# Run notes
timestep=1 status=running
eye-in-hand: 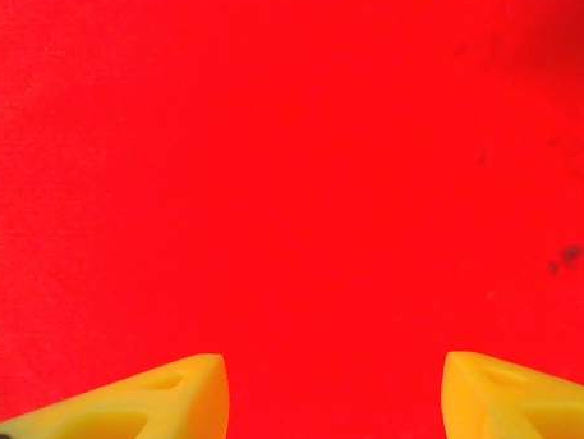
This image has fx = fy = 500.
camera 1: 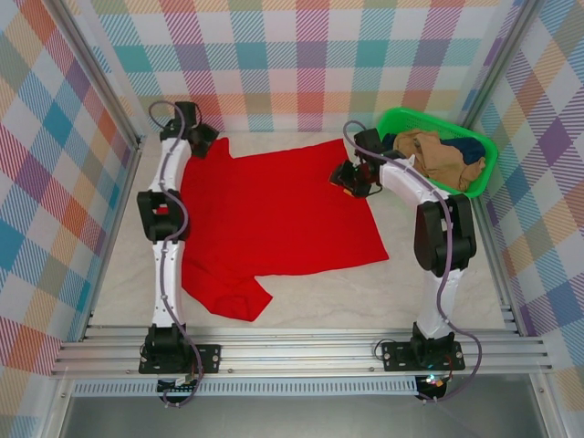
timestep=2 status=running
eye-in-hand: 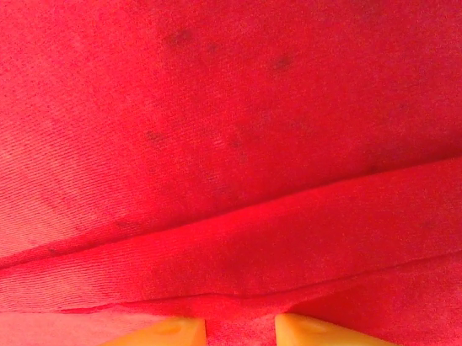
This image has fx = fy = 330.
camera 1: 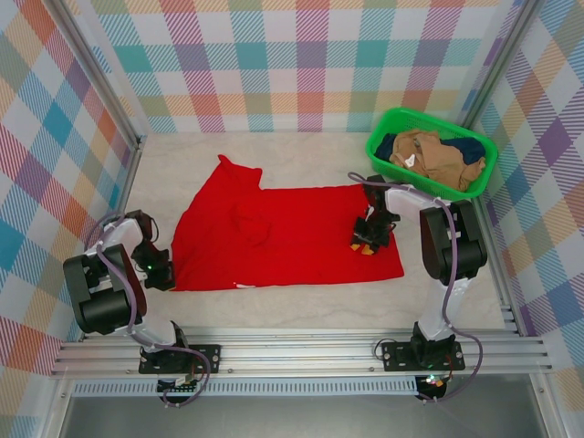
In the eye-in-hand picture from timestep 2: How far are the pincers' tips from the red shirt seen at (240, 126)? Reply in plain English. About 5.9cm straight-line.
